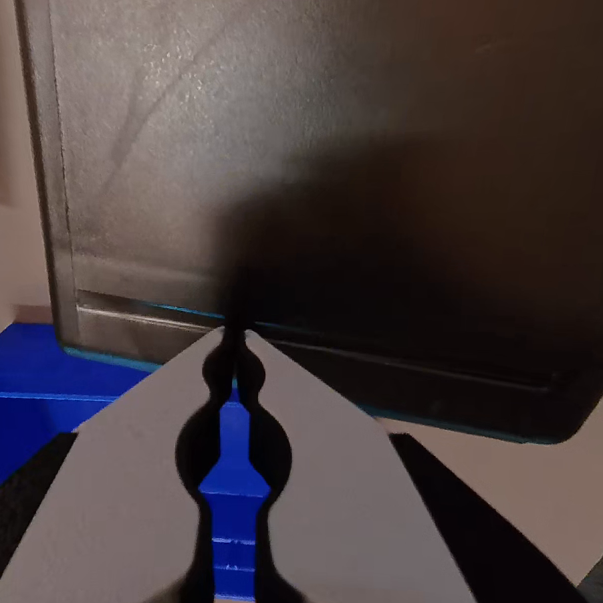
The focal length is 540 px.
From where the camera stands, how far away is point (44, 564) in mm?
64

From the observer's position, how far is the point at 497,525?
7.8 centimetres

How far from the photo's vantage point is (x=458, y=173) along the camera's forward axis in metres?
0.13

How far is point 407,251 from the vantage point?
0.14m

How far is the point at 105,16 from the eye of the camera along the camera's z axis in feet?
0.38

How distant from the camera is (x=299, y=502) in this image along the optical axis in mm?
79

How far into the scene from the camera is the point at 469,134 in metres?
0.12

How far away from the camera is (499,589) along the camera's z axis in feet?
0.22

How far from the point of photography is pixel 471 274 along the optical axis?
0.459 feet
